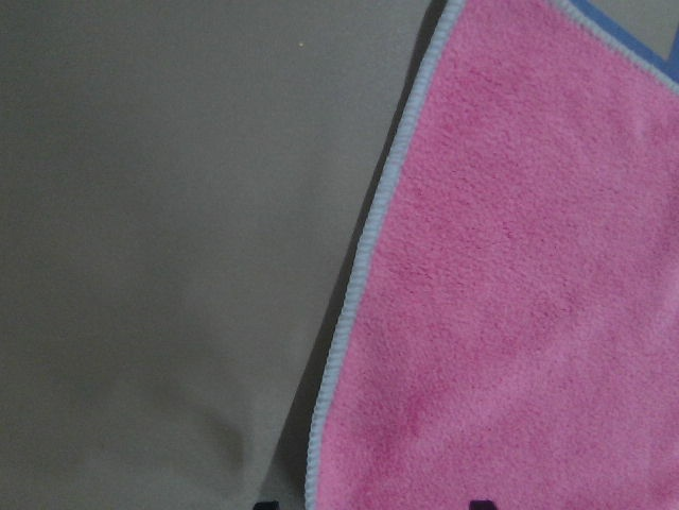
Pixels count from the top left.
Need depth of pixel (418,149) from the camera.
Looks like 18.7 centimetres.
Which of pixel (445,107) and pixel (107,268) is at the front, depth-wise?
I'd say pixel (107,268).
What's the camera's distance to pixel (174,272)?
Around 16.1 centimetres.
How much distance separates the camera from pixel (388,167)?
18.3 centimetres from the camera.
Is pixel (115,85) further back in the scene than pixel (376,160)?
No.
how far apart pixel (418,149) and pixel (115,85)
They're about 10.6 centimetres apart.
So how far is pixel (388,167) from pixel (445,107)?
Estimated: 3.4 centimetres.
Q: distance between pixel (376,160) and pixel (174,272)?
Approximately 8.2 centimetres.
